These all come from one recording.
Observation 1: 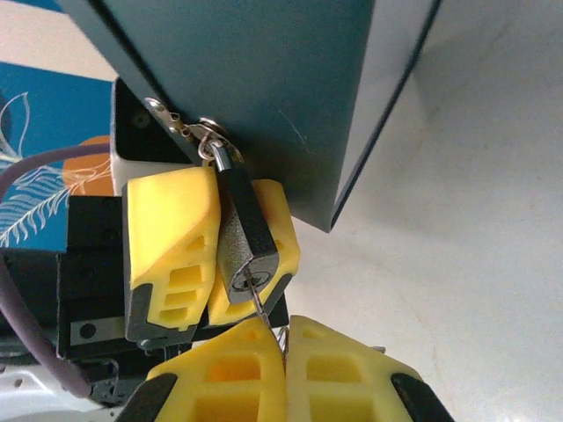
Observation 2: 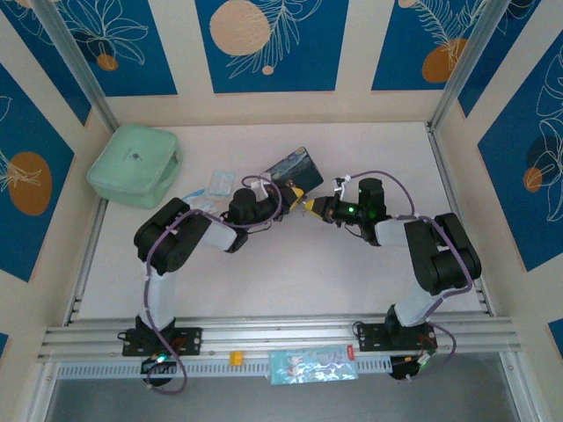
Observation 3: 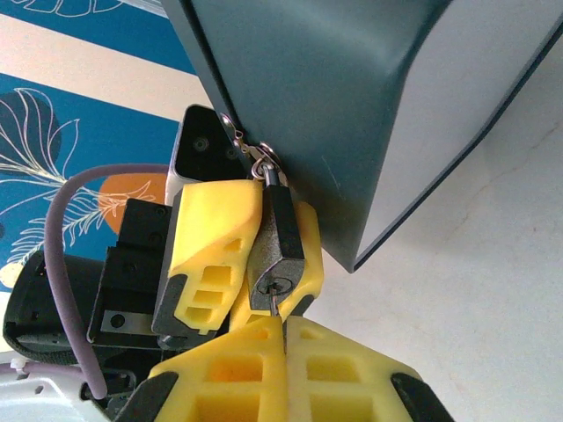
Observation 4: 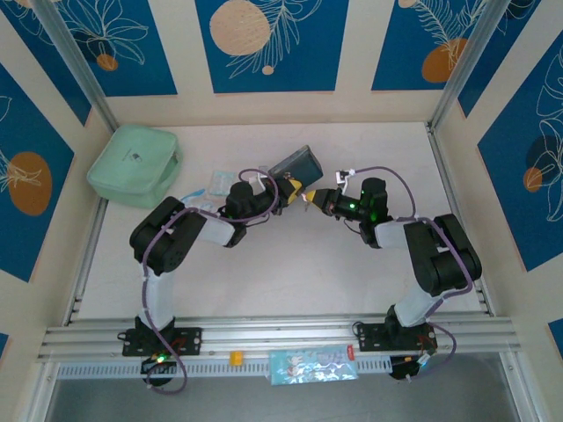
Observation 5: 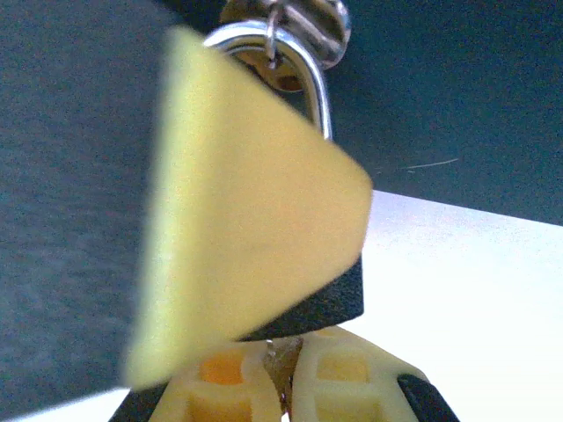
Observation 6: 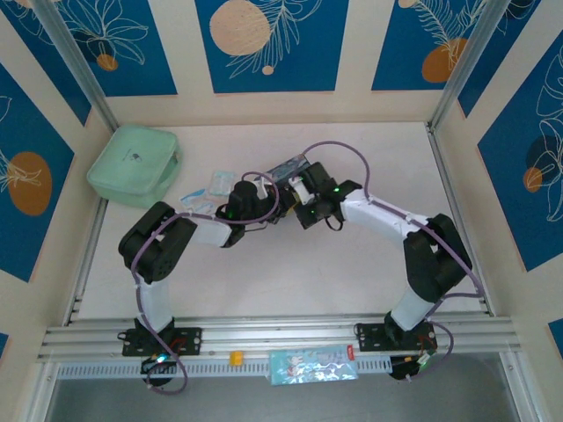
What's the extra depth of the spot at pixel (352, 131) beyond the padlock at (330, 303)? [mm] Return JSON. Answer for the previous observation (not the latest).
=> {"result_mm": 78}
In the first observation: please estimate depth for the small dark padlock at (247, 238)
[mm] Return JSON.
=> {"result_mm": 85}
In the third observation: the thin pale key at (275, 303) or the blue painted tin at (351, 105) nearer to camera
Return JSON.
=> {"result": "blue painted tin"}
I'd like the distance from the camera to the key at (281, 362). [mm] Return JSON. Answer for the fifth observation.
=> {"result_mm": 70}
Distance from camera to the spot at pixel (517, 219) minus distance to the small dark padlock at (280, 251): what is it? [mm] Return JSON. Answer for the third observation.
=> {"result_mm": 85}
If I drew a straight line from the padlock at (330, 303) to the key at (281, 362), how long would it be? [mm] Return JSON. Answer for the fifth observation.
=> {"result_mm": 19}
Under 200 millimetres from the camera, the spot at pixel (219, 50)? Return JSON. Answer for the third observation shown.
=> {"result": true}
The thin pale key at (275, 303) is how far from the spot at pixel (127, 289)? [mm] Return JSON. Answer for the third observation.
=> {"result_mm": 79}
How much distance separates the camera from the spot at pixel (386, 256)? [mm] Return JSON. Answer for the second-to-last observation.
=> {"result_mm": 172}
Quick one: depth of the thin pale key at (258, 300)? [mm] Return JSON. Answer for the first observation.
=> {"result_mm": 97}
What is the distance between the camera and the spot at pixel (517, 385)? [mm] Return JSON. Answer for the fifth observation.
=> {"result_mm": 168}
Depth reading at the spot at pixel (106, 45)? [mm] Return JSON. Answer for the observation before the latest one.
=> {"result_mm": 27}
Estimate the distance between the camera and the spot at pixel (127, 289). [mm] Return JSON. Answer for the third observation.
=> {"result_mm": 152}
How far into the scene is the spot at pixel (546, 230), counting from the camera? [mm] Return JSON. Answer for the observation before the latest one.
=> {"result_mm": 169}
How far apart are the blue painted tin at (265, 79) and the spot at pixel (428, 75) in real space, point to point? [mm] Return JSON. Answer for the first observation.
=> {"result_mm": 158}
